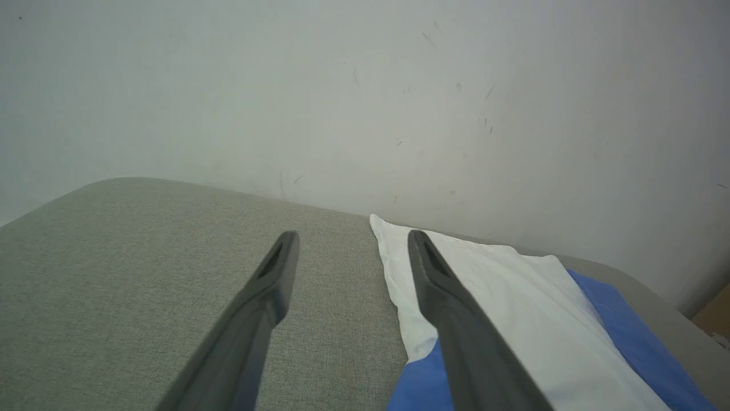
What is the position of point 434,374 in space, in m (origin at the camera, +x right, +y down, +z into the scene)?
(0.057, 0.130, 0.230)

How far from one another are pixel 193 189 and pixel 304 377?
400 millimetres

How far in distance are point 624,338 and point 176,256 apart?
573mm

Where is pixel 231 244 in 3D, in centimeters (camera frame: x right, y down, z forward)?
(-16.7, 3.4, 35.2)

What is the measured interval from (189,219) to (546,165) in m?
0.728

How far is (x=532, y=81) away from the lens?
22.54 inches

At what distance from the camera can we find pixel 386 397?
22.7 cm

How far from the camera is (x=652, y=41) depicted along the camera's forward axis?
1.762 feet

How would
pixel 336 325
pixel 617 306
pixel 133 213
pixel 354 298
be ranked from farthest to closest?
pixel 617 306 > pixel 133 213 > pixel 354 298 > pixel 336 325

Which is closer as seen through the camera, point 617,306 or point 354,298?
point 354,298

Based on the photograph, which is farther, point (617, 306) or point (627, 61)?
point (627, 61)

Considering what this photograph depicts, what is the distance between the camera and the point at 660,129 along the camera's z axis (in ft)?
2.017

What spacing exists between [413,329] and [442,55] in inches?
20.56

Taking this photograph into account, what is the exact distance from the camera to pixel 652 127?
24.11 inches

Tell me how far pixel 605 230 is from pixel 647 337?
1.502 ft

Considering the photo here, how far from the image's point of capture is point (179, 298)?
26.5 centimetres

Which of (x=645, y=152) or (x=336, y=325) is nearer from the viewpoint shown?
(x=336, y=325)

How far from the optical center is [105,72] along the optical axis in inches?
22.07

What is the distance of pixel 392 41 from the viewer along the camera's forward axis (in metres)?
0.541

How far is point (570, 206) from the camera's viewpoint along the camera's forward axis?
2.298ft

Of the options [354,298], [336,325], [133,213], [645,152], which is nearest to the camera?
[336,325]

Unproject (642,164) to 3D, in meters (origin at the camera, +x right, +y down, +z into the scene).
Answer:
(0.668, -0.125, 0.651)

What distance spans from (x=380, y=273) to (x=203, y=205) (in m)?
0.292
